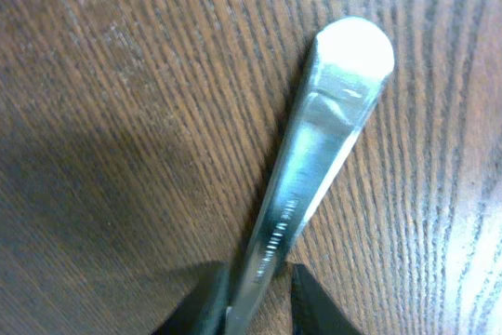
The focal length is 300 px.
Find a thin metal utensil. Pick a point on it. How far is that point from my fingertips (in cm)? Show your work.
Where the fingertips would meet: pixel (255, 277), depth ≈ 9.5 cm
Thin metal utensil: pixel (350, 64), depth ≈ 6.9 cm
Forward = object depth - fingertip depth = 6.9 - 9.5 = -2.6 cm
Right of the fingertips ≈ 2.2 cm
Down from the fingertips ≈ -5.8 cm
Distance = sqrt(forward^2 + right^2 + down^2) = sqrt((-2.6)^2 + 2.2^2 + (-5.8)^2) = 6.7 cm
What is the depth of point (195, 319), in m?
0.06
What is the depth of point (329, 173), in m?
0.08
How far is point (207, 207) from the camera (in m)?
0.09
